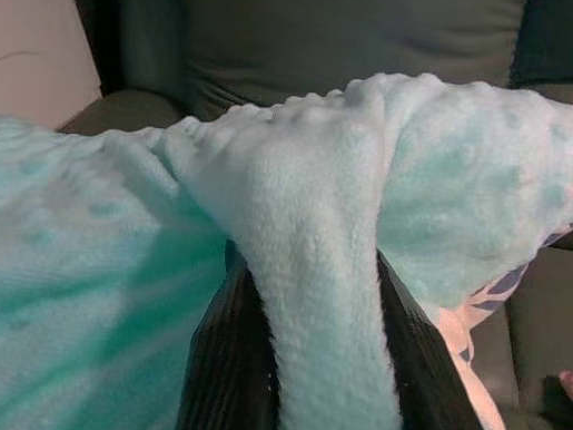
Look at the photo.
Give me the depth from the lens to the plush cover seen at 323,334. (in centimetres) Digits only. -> 6.2
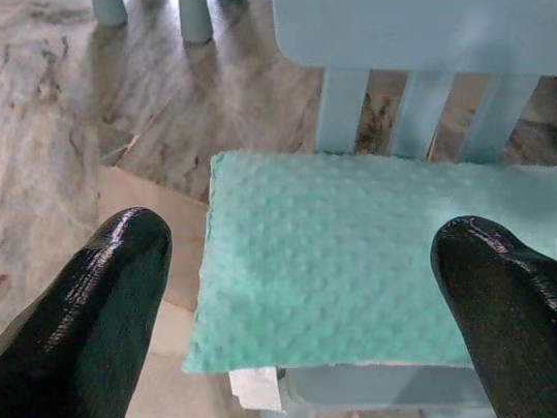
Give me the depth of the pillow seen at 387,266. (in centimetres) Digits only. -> 40.3
